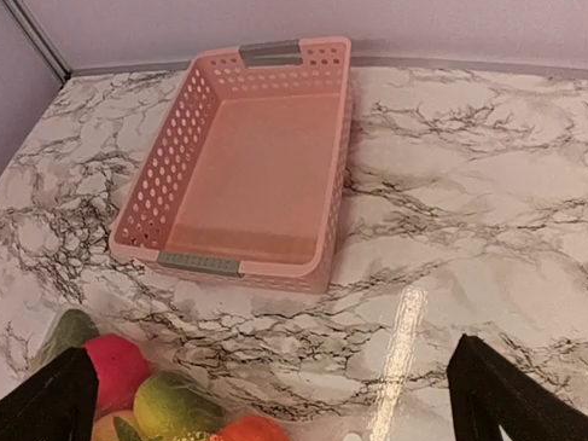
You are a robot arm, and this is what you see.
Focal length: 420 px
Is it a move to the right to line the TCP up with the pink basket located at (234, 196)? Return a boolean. false
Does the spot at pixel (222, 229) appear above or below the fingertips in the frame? above
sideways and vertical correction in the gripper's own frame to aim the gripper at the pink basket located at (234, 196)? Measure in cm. left: 3.6 centimetres; down: 16.0 centimetres
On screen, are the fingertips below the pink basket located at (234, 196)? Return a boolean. true
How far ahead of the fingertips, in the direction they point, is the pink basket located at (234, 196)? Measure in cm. 34.8 centimetres
